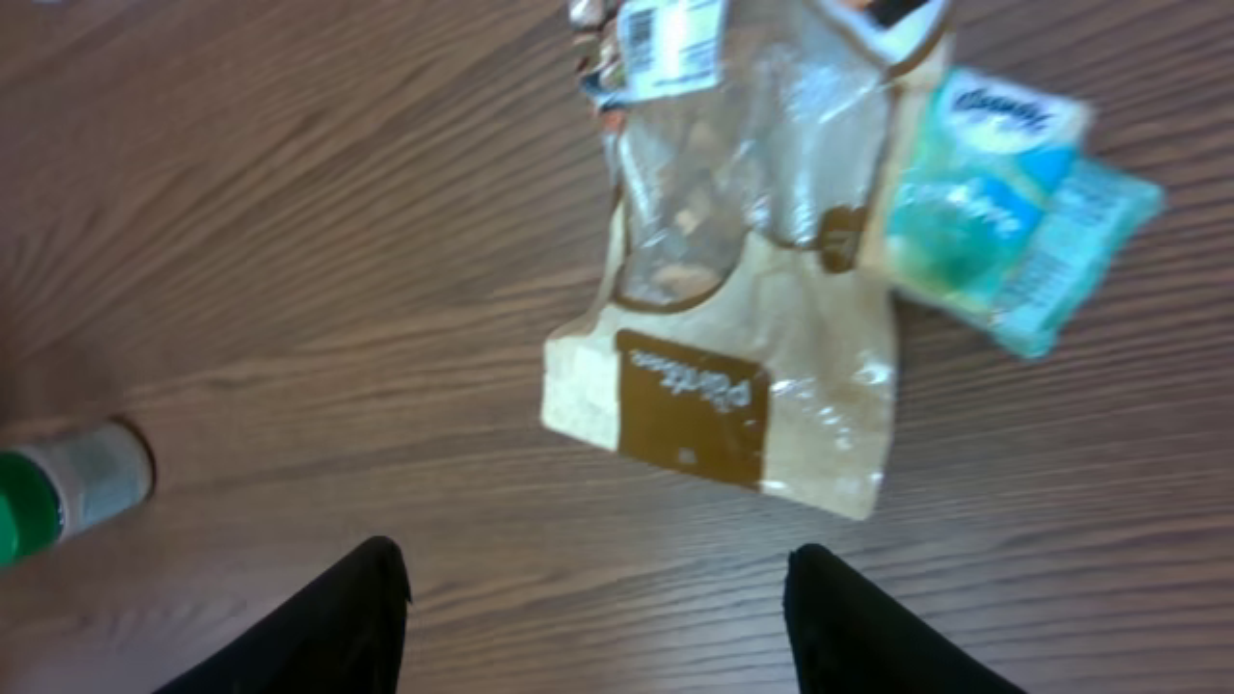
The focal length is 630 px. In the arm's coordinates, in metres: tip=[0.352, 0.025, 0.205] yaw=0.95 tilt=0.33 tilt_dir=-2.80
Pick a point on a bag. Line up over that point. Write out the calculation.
Bag: at (743, 347)
Where the gripper would land: (725, 340)
Gap right in the picture ~ 0.006 m
Gap up in the picture ~ -0.002 m
Picture right, in the arm's axes = (cos(yaw), sin(yaw)) = (cos(0.95), sin(0.95)) = (0.582, 0.813)
Picture up, in the arm's axes = (-sin(yaw), cos(yaw)) = (-0.813, 0.582)
Move = gap right * picture right + gap up * picture up = 0.006 * (0.582, 0.813) + (-0.002) * (-0.813, 0.582) = (0.005, 0.004) m
Goal = tip + move = (0.352, 0.025) + (0.005, 0.004) = (0.357, 0.029) m
Length of the move = sqrt(0.005**2 + 0.004**2) = 0.006 m
Already lined up (within 0.02 m)? 0.006 < 0.02, so yes
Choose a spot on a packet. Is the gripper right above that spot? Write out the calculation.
Packet: at (1013, 203)
Where the gripper would land: (725, 340)
Gap right in the picture ~ 0.091 m
Gap up in the picture ~ 0.054 m
Picture right, in the arm's axes = (cos(yaw), sin(yaw)) = (cos(0.95), sin(0.95)) = (0.582, 0.813)
Picture up, in the arm's axes = (-sin(yaw), cos(yaw)) = (-0.813, 0.582)
Move = gap right * picture right + gap up * picture up = 0.091 * (0.582, 0.813) + 0.054 * (-0.813, 0.582) = (0.009, 0.105) m
Goal = tip + move = (0.352, 0.025) + (0.009, 0.105) = (0.361, 0.130) m
Length of the move = sqrt(0.009**2 + 0.105**2) = 0.105 m
Lined up (within 0.02 m)? 0.105 >= 0.02, so no
